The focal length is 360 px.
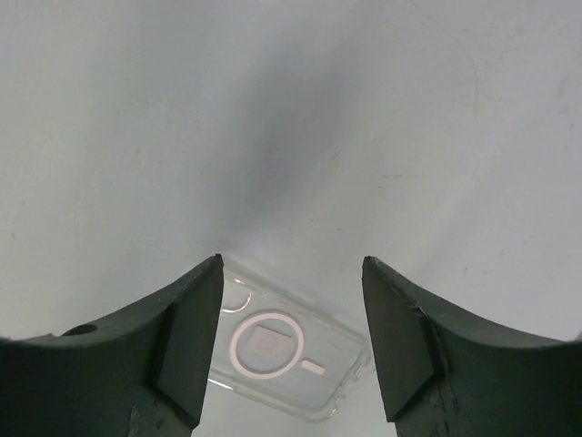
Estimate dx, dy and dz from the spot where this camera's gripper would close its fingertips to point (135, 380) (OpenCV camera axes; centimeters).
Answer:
(-2.9, 1.4, -8.2)

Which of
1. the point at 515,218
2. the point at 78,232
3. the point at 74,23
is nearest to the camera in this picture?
the point at 74,23

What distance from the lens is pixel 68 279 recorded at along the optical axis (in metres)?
0.217

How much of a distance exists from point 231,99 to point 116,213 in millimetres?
98

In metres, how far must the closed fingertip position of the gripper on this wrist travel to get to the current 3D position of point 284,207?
0.091

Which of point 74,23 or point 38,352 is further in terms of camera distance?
point 74,23

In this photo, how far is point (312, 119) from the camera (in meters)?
0.228

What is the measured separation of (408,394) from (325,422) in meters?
0.235

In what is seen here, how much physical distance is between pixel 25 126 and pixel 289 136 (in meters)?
0.149

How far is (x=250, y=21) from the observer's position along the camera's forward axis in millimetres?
206

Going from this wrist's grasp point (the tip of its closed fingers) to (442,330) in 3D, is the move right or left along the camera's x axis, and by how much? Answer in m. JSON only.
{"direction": "right", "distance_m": 0.033}

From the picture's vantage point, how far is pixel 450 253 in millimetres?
276

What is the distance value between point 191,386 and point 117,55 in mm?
180

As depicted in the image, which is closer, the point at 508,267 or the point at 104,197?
the point at 104,197

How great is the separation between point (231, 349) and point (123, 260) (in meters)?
0.096

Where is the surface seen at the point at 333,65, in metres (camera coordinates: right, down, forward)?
(0.024, -0.098, 0.223)

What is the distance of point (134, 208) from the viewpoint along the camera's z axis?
0.707 ft

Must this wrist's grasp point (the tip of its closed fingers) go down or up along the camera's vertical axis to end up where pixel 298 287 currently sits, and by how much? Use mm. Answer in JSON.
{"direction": "down", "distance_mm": 30}

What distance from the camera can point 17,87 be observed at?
0.188m

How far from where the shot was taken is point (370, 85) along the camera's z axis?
0.757 ft

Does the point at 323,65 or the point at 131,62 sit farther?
the point at 323,65

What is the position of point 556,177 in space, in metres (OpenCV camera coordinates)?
(0.210, -0.035, 0.282)

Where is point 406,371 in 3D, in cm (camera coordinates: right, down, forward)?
(2.8, 3.8, 8.9)

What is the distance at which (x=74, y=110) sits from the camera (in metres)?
0.196

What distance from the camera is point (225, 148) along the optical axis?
22.0cm

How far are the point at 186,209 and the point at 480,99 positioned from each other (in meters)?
0.217

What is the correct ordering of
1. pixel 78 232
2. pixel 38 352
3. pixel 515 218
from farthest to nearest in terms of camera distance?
pixel 515 218
pixel 78 232
pixel 38 352
